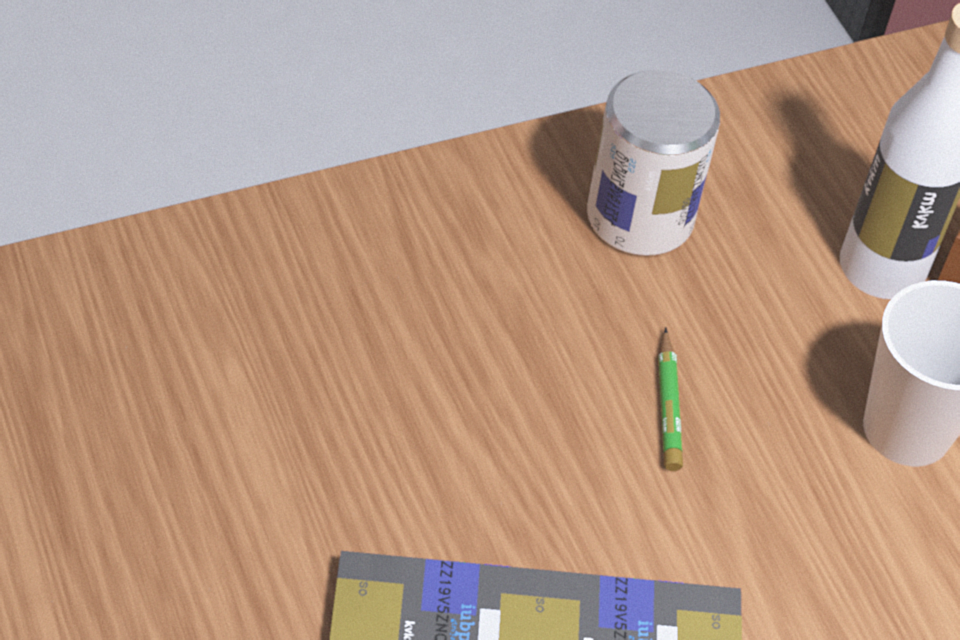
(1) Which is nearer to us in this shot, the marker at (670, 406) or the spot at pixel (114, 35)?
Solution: The marker at (670, 406).
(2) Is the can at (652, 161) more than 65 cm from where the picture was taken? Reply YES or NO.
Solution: YES.
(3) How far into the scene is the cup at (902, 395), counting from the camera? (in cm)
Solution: ~117 cm.
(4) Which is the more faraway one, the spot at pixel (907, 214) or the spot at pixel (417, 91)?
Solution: The spot at pixel (417, 91).
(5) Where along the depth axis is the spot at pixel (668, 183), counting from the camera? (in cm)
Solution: ~125 cm.
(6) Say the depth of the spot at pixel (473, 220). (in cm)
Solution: ~133 cm.
